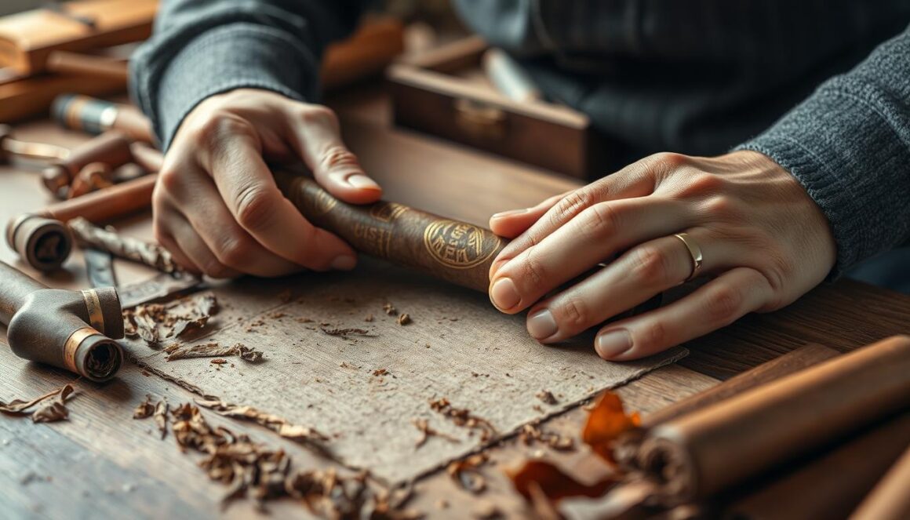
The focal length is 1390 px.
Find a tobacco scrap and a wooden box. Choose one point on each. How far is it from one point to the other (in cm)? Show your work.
Tobacco scrap: pixel (266, 421), depth ≈ 56.3 cm
Wooden box: pixel (490, 114), depth ≈ 85.9 cm
Gap across the image ≈ 18.5 cm
Depth gap = 85.9 - 56.3 = 29.6 cm
Total distance = √(gap across the image² + depth gap²) = √(18.5² + 29.6²) = 34.9 cm
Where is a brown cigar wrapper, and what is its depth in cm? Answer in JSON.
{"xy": [400, 234], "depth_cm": 65.2}
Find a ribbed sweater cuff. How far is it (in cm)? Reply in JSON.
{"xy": [228, 72], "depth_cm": 73.8}
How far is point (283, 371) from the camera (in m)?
0.597
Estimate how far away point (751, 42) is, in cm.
78.7
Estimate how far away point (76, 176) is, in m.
0.783
